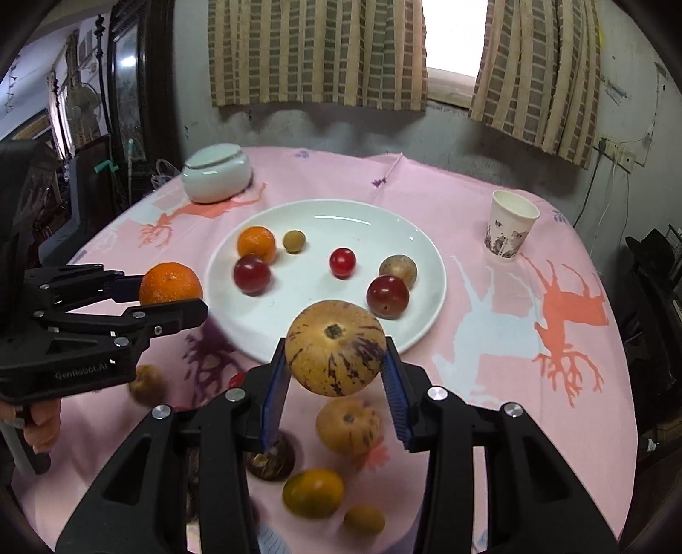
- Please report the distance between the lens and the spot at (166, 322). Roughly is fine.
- About 0.11 metres
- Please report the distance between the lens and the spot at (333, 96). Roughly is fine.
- About 0.77 metres
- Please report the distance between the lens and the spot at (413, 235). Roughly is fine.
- About 0.31 metres
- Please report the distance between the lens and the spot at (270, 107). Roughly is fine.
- About 0.93 metres
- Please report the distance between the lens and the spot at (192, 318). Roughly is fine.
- About 0.14 metres
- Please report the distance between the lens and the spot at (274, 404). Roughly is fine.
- About 0.08 metres
